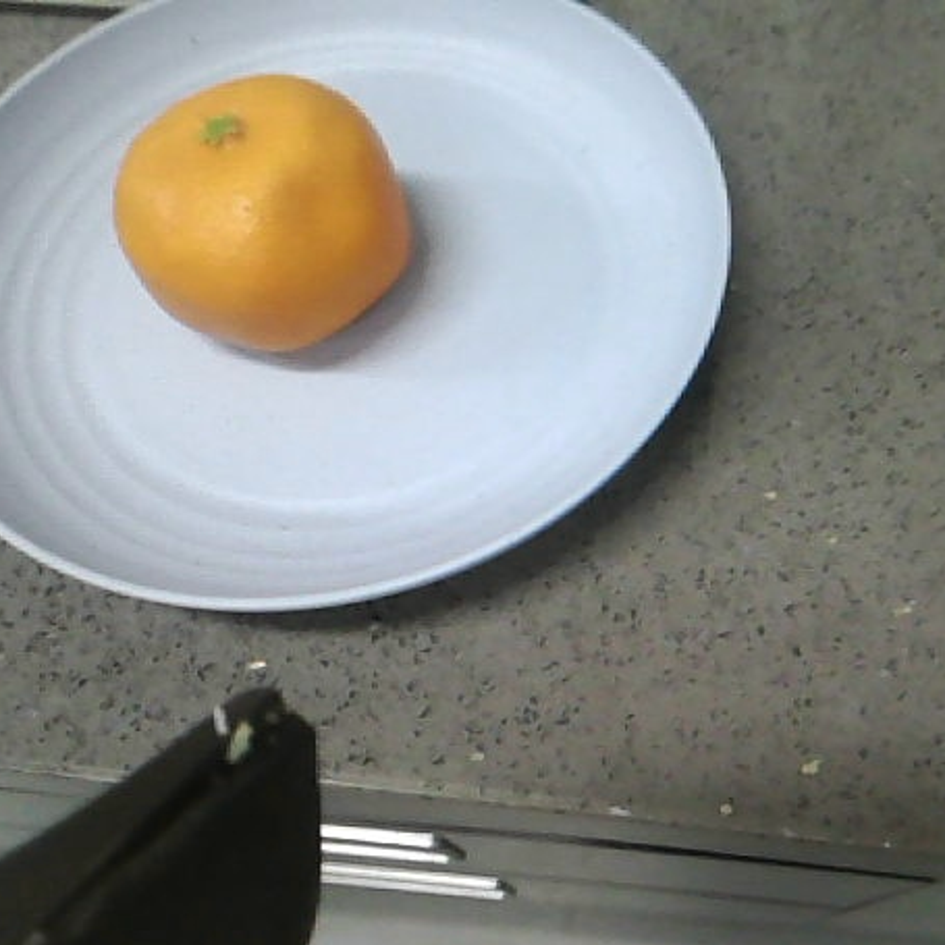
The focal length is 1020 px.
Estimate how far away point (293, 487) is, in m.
0.278
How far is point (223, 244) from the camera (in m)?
0.248
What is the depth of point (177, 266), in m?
0.254
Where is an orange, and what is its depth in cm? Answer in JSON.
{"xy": [264, 227], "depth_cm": 24.9}
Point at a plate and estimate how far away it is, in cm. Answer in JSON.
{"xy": [158, 462], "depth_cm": 28.4}
